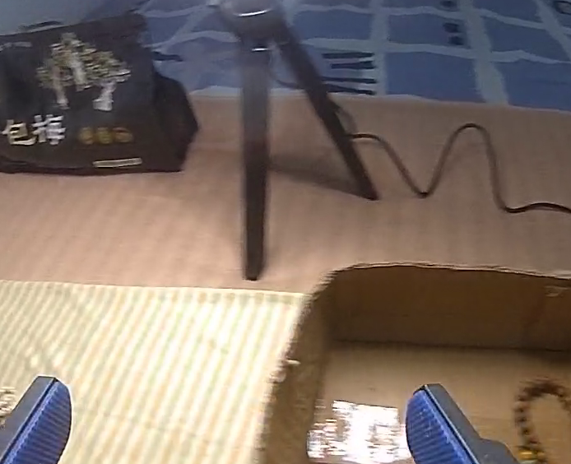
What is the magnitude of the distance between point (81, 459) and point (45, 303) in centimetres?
12.7

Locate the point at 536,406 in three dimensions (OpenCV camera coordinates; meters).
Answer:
(0.131, 0.088, 0.227)

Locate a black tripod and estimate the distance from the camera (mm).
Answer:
(254, 168), 316 mm

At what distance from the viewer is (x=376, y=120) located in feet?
1.452

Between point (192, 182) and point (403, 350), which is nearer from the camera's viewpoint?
point (403, 350)

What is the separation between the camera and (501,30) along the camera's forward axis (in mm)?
621

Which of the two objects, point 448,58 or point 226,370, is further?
point 448,58

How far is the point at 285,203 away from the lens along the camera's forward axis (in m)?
0.386

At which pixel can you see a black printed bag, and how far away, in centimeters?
(65, 110), 40.3 centimeters

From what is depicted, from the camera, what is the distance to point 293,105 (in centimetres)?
47.7

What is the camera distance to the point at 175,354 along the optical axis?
295 mm

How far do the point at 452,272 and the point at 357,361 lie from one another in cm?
7.1

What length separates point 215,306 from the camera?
12.50 inches

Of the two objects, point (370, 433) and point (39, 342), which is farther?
point (39, 342)

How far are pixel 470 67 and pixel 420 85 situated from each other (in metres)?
0.083

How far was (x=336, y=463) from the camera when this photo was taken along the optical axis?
230mm

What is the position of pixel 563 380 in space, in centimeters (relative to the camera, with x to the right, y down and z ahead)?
(15.0, 7.7, 23.3)

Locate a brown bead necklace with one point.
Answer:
(559, 431)

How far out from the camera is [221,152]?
0.441 meters

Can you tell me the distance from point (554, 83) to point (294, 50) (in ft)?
1.198
